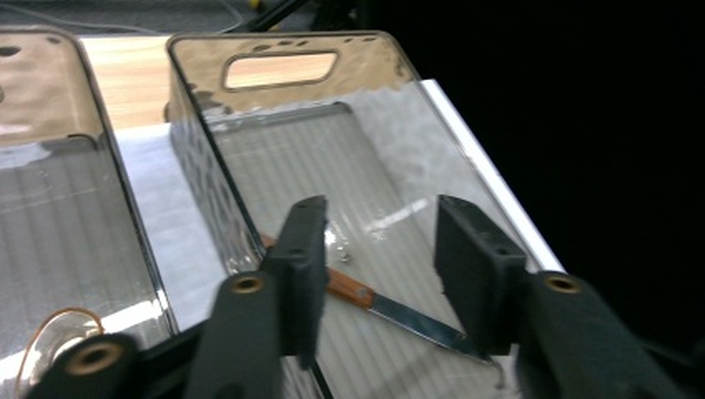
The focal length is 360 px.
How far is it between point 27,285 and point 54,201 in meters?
0.044

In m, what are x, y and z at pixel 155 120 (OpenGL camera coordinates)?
(-0.138, 0.056, -0.252)

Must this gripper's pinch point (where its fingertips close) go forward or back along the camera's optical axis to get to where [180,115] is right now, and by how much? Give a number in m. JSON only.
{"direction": "forward", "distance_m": 0.081}

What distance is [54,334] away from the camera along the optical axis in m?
0.166

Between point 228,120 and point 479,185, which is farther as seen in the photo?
point 228,120

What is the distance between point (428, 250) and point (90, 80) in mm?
232

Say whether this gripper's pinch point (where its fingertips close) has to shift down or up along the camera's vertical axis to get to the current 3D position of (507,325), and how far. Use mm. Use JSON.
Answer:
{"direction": "down", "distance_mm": 19}

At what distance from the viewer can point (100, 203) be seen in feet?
0.651

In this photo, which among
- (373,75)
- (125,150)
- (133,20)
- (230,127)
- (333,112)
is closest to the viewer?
(125,150)

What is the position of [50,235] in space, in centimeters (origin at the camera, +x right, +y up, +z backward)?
(-15.4, -1.8, -18.2)

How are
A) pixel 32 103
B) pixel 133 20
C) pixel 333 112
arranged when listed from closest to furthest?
pixel 32 103 → pixel 333 112 → pixel 133 20

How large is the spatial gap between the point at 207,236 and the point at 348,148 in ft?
0.430

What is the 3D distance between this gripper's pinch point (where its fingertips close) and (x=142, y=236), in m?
0.091

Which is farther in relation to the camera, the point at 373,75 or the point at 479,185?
the point at 373,75

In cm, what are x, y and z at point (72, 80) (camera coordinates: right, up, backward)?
(-13.8, 5.9, -17.6)

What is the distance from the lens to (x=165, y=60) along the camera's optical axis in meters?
0.282

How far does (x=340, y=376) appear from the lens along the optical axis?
0.211 m

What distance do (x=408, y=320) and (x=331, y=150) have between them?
13.9 centimetres

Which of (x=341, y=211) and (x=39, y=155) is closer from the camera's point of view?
(x=39, y=155)

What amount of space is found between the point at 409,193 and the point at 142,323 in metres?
0.196

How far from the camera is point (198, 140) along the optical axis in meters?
0.177

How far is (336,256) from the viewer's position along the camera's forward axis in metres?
0.246

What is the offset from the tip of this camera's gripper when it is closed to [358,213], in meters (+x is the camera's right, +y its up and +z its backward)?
(-0.005, -0.003, -0.156)

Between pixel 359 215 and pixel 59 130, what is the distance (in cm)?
19.1

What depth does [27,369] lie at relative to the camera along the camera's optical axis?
0.157m

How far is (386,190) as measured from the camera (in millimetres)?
290

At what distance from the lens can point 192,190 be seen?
0.223 metres
